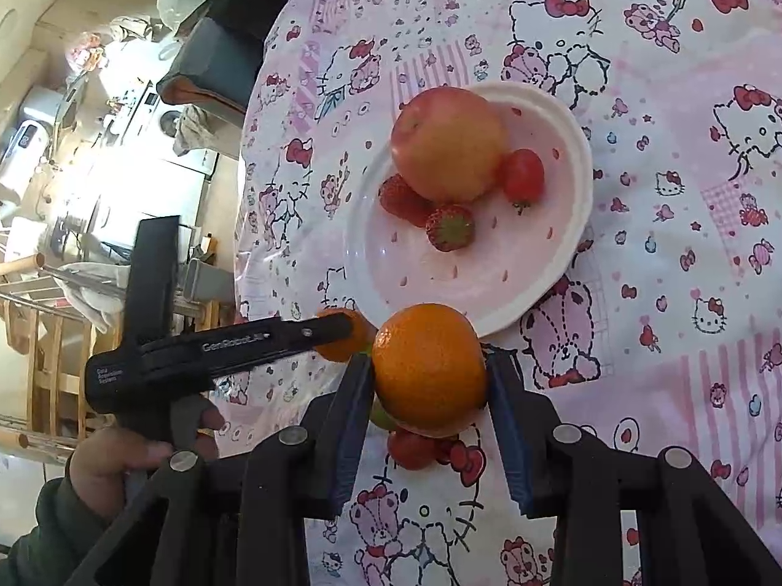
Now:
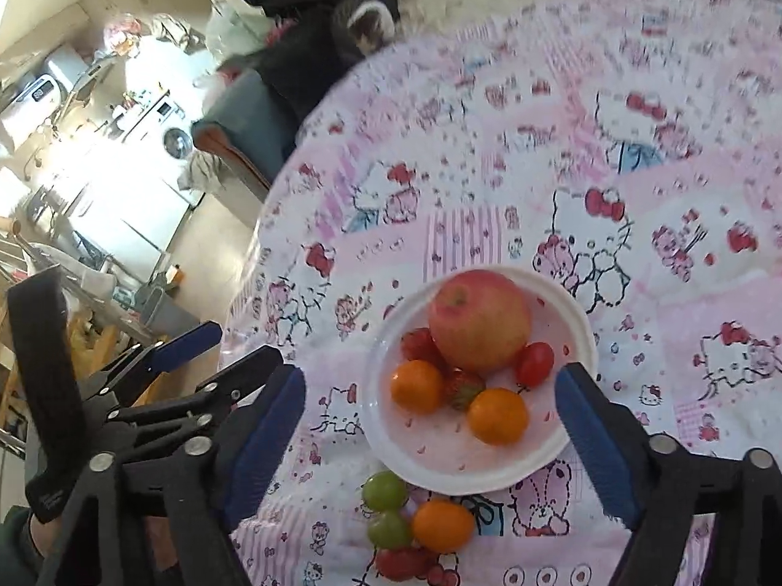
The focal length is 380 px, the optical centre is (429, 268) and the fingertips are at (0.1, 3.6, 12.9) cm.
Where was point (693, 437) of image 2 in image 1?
[734, 224]
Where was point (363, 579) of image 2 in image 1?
[385, 474]
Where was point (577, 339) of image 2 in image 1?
[565, 138]
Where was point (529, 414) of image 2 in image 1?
[523, 231]
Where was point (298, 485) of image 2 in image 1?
[313, 383]
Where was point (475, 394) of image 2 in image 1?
[461, 226]
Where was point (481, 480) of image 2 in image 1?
[484, 323]
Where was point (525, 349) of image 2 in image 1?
[505, 161]
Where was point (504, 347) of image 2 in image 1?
[480, 163]
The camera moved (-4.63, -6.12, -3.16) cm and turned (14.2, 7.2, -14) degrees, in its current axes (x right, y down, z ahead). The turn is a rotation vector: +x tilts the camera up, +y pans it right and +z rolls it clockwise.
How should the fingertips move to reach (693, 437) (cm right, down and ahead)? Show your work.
Match in image 1: (734, 224)
Lens distortion: too large to triangulate
Depth by eye ≈ 18.6 cm
Right of the camera ≈ 17.3 cm
Down from the camera ≈ 11.1 cm
Offset = (right, down, depth) - fingertips = (17.3, 11.1, 18.6) - (0.1, 3.6, 12.9) = (17.2, 7.5, 5.7) cm
Would the fingertips close on that exact spot? no
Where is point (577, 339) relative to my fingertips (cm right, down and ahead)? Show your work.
Match in image 1: (565, 138)
Lens distortion: too large to triangulate
Depth by eye ≈ 27.0 cm
Right of the camera ≈ 11.2 cm
Down from the camera ≈ 5.4 cm
Offset = (right, down, depth) - fingertips = (11.2, 5.4, 27.0) - (0.1, 3.6, 12.9) = (11.1, 1.8, 14.1) cm
Would the fingertips close on that exact spot? no
